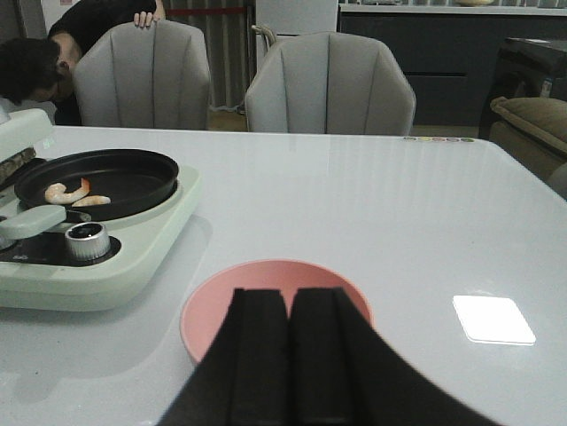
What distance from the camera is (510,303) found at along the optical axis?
1.371 feet

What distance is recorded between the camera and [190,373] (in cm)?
33.3

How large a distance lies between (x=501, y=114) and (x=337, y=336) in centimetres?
157.3

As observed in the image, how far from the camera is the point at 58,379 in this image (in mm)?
324

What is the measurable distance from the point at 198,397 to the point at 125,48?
1522 millimetres

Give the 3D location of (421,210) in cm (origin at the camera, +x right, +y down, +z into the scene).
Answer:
(18.4, 0.9, 59.7)

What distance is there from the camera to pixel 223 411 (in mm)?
68

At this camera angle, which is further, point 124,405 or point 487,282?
point 487,282

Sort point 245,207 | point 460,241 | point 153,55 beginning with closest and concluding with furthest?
1. point 460,241
2. point 245,207
3. point 153,55

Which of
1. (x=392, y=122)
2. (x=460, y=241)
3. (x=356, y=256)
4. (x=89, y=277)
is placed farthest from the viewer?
(x=392, y=122)

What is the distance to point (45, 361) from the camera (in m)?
0.34

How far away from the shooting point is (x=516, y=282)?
17.73 inches

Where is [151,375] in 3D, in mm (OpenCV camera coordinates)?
(-102, 130, 330)

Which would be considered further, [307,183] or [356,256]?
[307,183]

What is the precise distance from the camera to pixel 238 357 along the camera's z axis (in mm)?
82

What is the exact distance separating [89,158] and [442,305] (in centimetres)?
43.7

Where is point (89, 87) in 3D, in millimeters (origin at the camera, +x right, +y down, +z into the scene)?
(-626, -367, 1381)

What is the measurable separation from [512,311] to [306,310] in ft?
1.23

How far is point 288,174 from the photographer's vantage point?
708 millimetres

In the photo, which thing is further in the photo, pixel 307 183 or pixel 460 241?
pixel 307 183

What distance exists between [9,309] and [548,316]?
19.31 inches

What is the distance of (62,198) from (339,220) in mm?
323

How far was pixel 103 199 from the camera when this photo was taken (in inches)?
18.22
